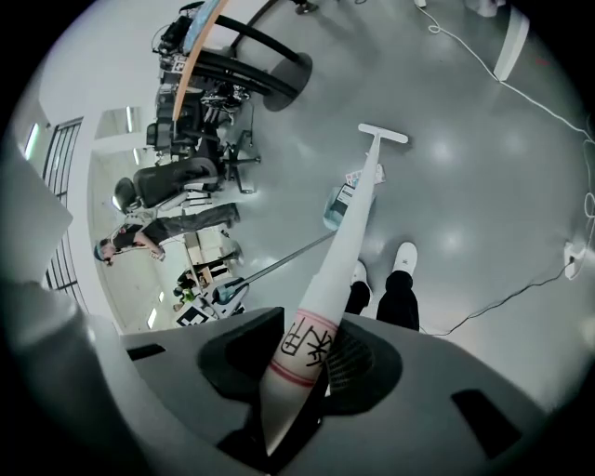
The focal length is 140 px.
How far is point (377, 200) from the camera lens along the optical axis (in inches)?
25.56

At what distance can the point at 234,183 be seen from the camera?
5.556 feet

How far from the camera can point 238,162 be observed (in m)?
1.233

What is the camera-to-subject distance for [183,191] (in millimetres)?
964

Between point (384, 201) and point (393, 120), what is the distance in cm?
41.0

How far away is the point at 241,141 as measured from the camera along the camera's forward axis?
1.282 m

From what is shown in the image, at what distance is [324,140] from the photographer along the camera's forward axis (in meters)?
0.756

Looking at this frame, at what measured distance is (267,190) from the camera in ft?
4.098

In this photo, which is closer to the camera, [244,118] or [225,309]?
[225,309]

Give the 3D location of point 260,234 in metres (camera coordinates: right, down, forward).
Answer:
(-0.417, -0.032, 1.503)

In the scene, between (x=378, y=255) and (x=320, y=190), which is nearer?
(x=378, y=255)

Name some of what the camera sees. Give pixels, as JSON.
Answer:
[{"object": "white broom handle", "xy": [320, 307]}]

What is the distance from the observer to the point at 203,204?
8.665ft

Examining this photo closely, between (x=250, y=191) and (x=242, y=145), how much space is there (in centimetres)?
58.3

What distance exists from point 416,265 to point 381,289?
0.250 m

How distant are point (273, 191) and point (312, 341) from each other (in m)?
1.234

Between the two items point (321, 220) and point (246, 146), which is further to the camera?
point (246, 146)

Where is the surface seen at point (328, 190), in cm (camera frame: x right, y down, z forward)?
(18.3, -29.4, 83.2)
